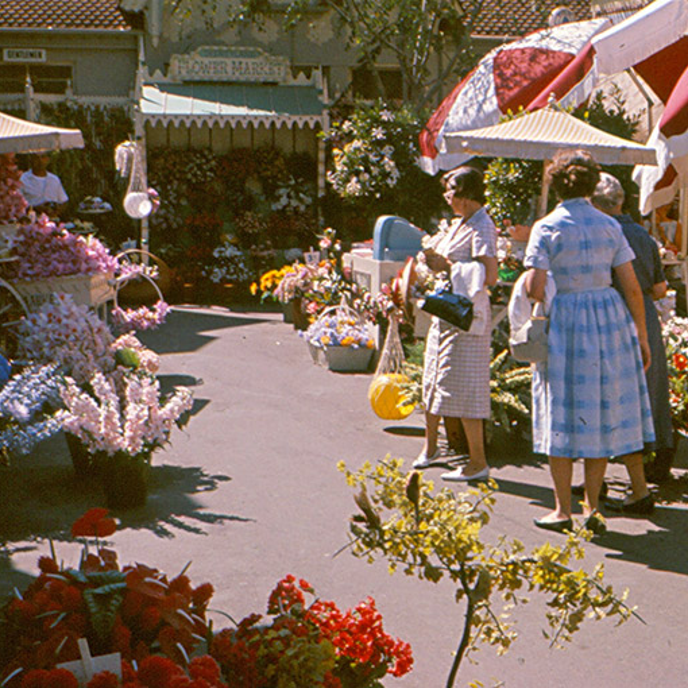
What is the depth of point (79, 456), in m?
6.77
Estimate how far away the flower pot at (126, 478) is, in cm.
629.7
